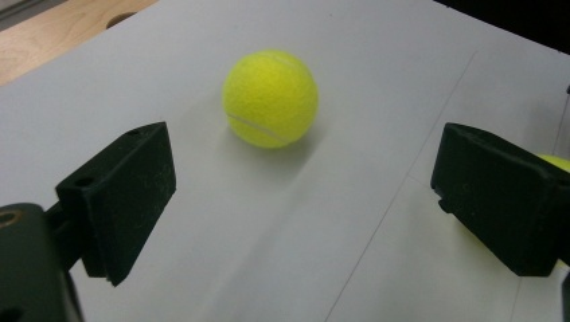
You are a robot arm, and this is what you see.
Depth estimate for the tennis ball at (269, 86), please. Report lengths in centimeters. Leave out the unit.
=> 17.3
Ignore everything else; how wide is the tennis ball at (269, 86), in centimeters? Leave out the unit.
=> 6.0
